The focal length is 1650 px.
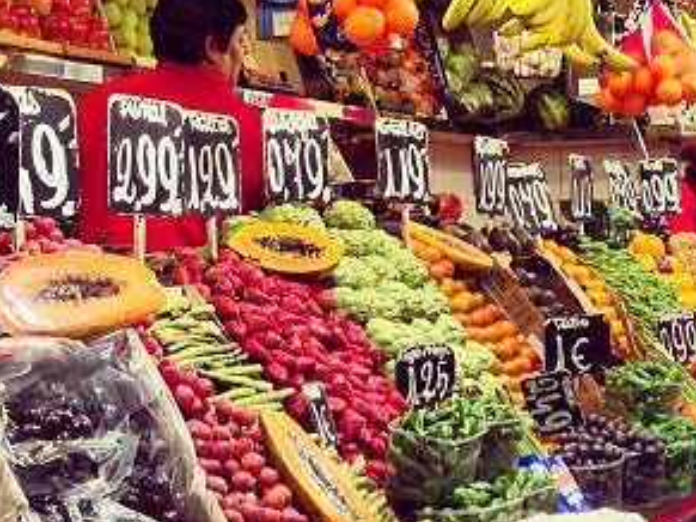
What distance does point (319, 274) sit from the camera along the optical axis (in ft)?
13.4

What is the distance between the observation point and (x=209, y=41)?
463 cm

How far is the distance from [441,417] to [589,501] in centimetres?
53

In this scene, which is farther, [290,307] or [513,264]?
[513,264]

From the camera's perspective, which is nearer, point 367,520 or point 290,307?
point 367,520

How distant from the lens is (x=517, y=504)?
3011 mm

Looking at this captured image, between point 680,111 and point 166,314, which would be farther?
point 680,111

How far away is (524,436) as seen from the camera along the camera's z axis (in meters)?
3.36

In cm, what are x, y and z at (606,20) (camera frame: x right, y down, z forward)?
(101, -94, 642)

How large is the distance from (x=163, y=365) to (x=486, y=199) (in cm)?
200

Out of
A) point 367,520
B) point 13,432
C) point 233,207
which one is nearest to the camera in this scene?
point 13,432

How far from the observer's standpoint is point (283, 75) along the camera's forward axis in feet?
22.7

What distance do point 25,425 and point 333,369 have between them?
4.87 ft

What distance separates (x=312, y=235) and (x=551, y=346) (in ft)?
2.21

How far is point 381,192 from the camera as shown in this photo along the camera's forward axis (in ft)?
14.0

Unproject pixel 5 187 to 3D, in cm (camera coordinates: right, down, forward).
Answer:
(-58, -12, 285)

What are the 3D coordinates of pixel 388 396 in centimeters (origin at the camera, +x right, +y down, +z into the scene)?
(9, 29, 350)

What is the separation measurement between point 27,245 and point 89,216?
3.94 ft

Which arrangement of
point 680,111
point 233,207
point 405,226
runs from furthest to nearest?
point 680,111
point 405,226
point 233,207

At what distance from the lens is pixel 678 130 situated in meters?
8.01

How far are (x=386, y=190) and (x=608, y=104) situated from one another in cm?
215

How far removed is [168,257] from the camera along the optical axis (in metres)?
3.70

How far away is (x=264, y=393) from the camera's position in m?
3.19
